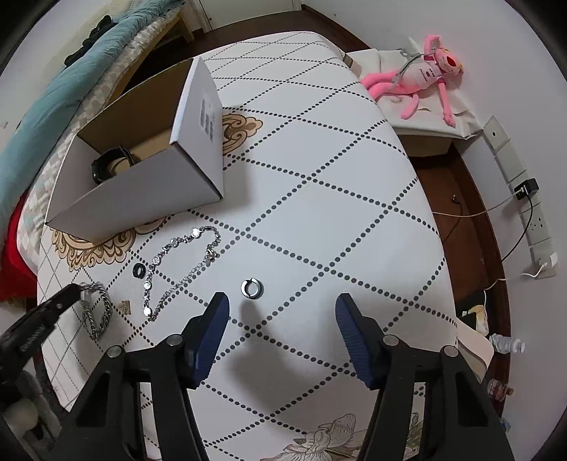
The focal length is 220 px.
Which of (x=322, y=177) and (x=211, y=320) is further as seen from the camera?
(x=322, y=177)

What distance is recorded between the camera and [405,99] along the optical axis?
1.530ft

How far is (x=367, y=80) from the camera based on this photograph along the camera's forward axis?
0.45 m

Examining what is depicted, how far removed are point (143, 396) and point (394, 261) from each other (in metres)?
0.23

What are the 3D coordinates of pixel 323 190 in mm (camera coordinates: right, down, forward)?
(29, -35, 148)

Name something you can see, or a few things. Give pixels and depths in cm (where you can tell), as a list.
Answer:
- black ring (139, 271)
- round table (319, 177): 15.2 cm
- silver ring (251, 287)
- thin silver bracelet (177, 266)
- pink plush toy (421, 78): 39.1 cm

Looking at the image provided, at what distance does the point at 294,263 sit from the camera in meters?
0.14

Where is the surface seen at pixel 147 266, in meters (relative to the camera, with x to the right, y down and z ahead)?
(-0.111, 0.021, 0.155)

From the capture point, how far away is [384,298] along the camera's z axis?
124mm

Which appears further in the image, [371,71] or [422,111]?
[371,71]

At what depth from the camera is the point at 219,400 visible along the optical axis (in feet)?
0.39

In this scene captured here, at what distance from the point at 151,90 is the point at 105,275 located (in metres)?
0.18

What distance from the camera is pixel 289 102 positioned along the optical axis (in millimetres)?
178

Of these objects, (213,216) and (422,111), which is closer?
(213,216)

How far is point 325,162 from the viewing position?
15.4 centimetres

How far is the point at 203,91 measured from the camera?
0.430 feet

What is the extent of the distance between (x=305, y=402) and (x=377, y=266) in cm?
10.1

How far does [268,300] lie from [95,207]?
148 mm
